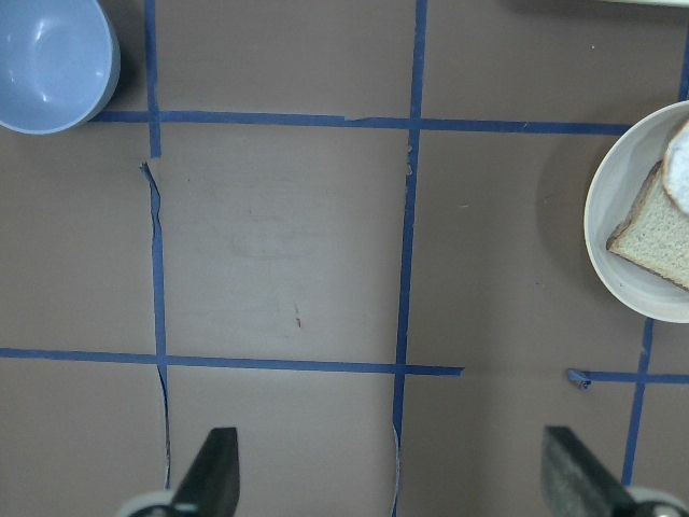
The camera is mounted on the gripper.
In the gripper frame, the vertical correction needed to align with the bread at column 651, row 237 is 1.8 in up.
The approach-axis offset between the TCP and the bread at column 651, row 237 is 11.9 in.
The estimated depth of the plate at column 657, row 298 from the camera is 18.6 in.
Measured sideways from the fingers, the position of the plate at column 657, row 298 is 11.0 in to the right.
Measured left/right from the fingertips, the bread at column 651, row 237 sits 10.3 in to the right.
